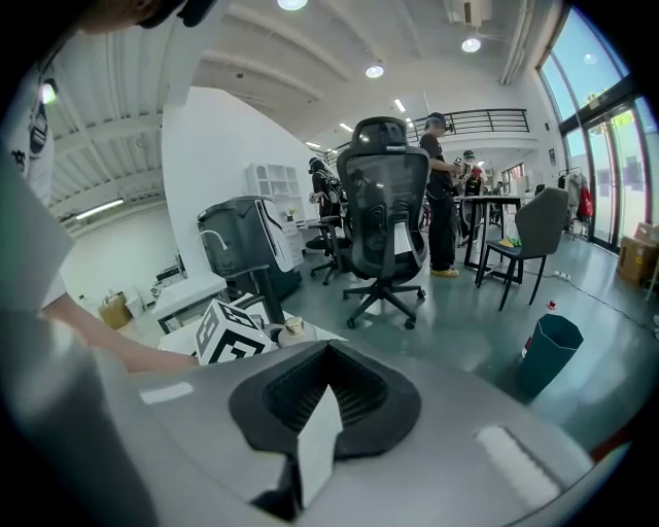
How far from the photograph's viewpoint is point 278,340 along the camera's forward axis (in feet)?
0.80

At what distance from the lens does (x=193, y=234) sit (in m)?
1.17

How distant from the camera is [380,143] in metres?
0.56

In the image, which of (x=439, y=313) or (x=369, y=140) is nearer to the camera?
(x=369, y=140)

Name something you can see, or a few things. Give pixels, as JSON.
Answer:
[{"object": "bin", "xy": [548, 350]}]

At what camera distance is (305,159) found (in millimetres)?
3083

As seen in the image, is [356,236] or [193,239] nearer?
[356,236]

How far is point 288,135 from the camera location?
2712 millimetres

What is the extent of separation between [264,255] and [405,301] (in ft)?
4.03

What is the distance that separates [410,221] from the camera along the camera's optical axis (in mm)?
770

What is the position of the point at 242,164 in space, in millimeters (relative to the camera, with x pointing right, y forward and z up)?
(-1401, 2028, 1599)

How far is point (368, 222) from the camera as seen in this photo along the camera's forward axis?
0.76 m

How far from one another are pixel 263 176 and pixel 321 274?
1.89m

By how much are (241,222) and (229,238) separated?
0.16 meters

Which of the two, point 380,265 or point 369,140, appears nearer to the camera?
point 369,140

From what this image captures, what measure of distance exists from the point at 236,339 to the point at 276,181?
2905mm

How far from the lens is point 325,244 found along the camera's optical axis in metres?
1.59

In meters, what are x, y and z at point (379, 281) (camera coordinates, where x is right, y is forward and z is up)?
(0.265, 0.812, -0.094)
